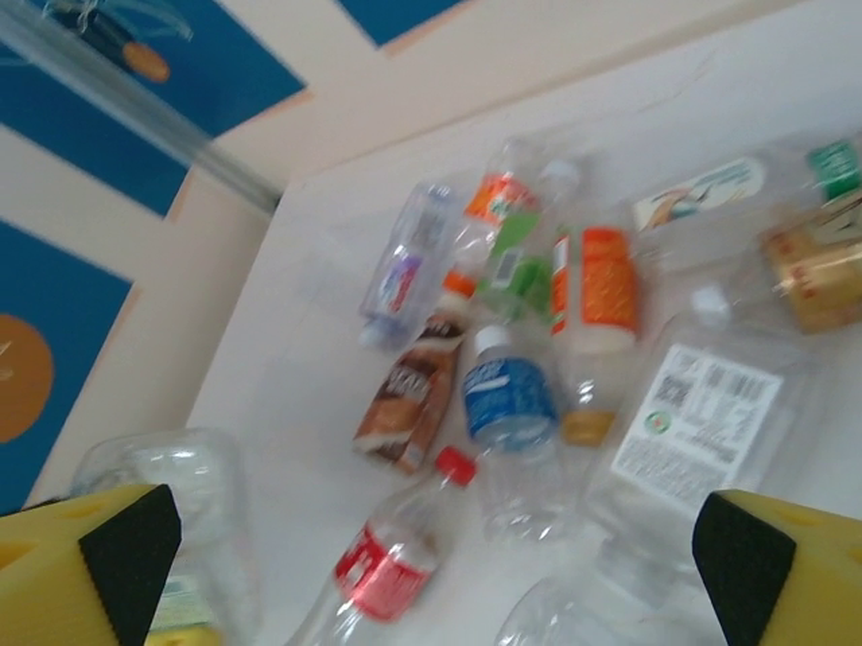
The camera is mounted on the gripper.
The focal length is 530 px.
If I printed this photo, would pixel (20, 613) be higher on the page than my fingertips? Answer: no
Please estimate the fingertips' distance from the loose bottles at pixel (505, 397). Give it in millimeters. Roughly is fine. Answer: 272 millimeters
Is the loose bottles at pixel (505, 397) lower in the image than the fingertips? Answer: no
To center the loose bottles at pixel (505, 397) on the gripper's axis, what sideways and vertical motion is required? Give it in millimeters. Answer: 49 millimeters to the right, 135 millimeters down
